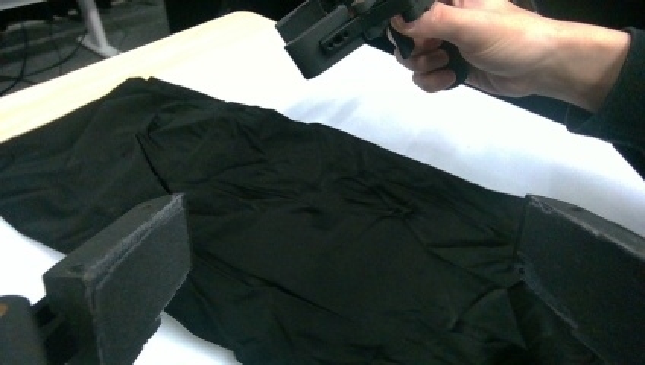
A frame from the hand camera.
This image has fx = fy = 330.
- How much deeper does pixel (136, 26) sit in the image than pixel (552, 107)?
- 130.3 cm.
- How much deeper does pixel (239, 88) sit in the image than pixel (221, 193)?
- 11.1 cm.
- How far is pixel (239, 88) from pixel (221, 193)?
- 15.4 cm.
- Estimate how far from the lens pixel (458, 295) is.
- 21.7 cm.
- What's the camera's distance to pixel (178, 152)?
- 24.6 cm.
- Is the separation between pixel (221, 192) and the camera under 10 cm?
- No.
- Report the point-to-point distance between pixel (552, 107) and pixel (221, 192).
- 39.4 cm.
